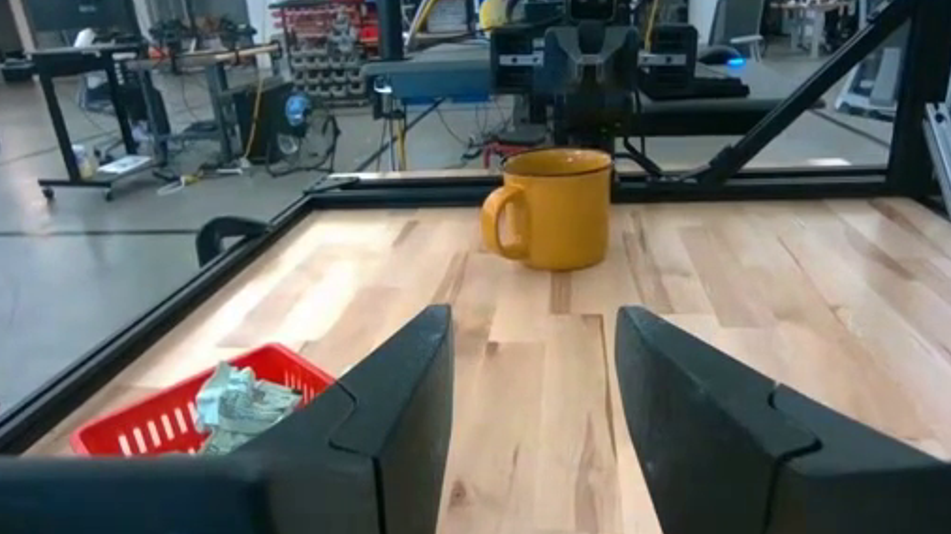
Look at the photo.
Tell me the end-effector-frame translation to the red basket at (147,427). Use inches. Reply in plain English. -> The red basket is 7.8 inches left, 6.6 inches down and 7.2 inches forward.
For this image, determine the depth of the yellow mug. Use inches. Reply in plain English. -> About 21.8 inches.
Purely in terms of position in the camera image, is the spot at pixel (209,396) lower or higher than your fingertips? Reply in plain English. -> In the camera image, the spot at pixel (209,396) appears lower than the fingertips.
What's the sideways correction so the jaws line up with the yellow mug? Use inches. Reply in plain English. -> 2.1 inches right, approximately.
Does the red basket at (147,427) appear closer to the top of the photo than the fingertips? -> No.
